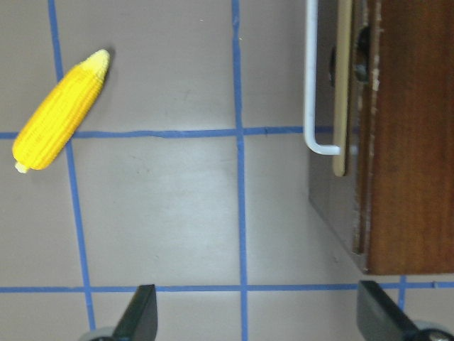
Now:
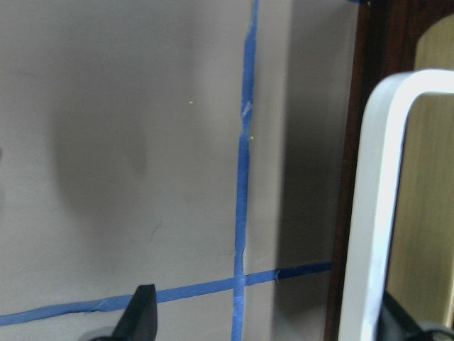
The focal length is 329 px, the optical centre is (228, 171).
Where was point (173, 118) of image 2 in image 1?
[192, 29]
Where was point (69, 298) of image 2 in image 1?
[147, 128]
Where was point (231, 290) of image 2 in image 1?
[236, 136]
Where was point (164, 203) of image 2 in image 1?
[191, 79]
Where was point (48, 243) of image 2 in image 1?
[136, 98]
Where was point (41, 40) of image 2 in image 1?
out of view
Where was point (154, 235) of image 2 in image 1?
[187, 97]
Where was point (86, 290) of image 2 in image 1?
[155, 125]
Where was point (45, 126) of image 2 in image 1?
[132, 39]
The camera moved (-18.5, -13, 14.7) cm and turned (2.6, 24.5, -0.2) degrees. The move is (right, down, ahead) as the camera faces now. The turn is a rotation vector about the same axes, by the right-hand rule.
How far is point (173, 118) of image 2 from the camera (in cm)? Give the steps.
Match in image 1: (192, 29)
Lens distortion: small
Corrected for the turn = (192, 29) rotated by (-2.6, -24.5, 0.2) degrees = (35, 26)
Parallax in x = 35 - 173 = -138 px
Pixels from centre = 35 - 228 = -193 px
Depth = (focal length · move right - pixels from centre · move ahead) / parallax = (329 · (-18.5) - (-193) · 14.7) / (-138) = (-6086.5 - (-2837.1)) / (-138) = -3249.4 / (-138) = 23.5 cm
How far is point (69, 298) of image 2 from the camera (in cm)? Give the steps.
Match in image 1: (147, 128)
Lens distortion: small
Corrected for the turn = (147, 128) rotated by (-2.6, -24.5, 0.2) degrees = (-31, 134)
Parallax in y = 134 - 298 = -164 px
Pixels from centre = 134 - 171 = -37 px
Depth = (focal length · move down - pixels from centre · move ahead) / parallax = (329 · (-13) - (-37) · 14.7) / (-164) = (-4277 - (-543.9)) / (-164) = -3733.1 / (-164) = 22.8 cm
